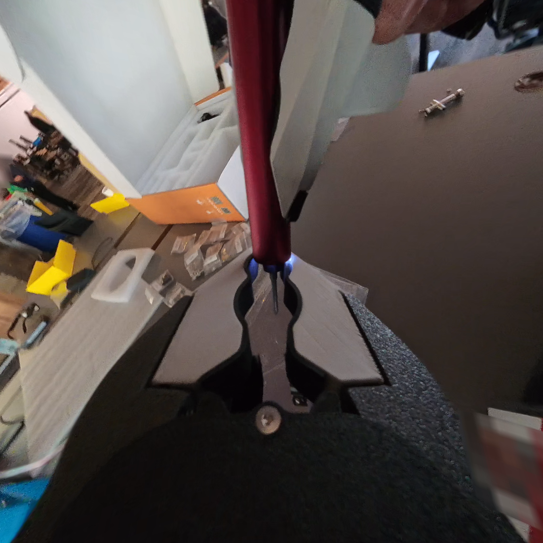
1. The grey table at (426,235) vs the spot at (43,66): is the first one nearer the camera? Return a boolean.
true
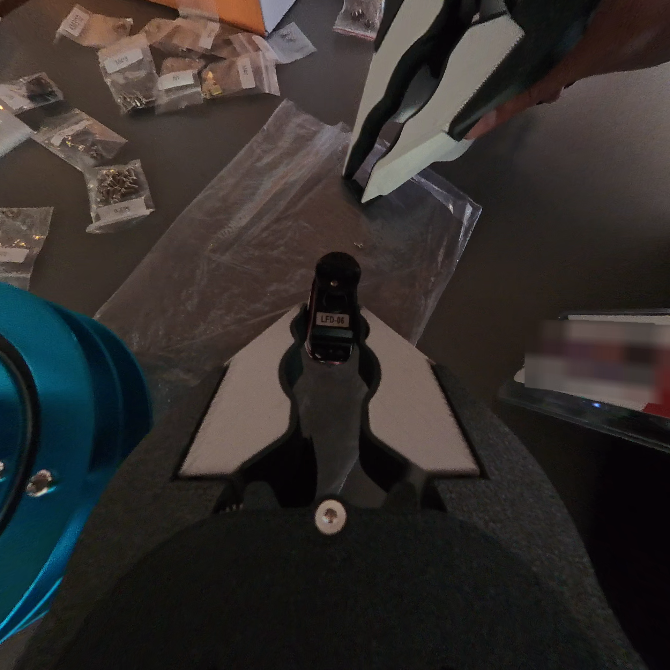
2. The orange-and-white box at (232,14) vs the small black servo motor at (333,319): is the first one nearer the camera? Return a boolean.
false
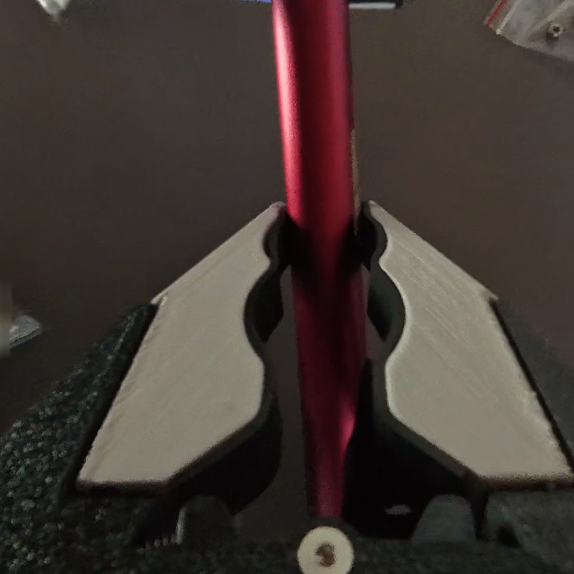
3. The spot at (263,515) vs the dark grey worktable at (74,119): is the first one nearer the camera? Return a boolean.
true
